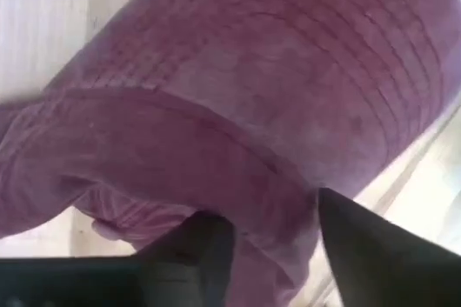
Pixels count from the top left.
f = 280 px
In the wrist camera image, pointing straight at the maroon hat located at <264, 90> requires the gripper to move up.
The distance between the lens and the maroon hat located at <264, 90> is 4 inches.
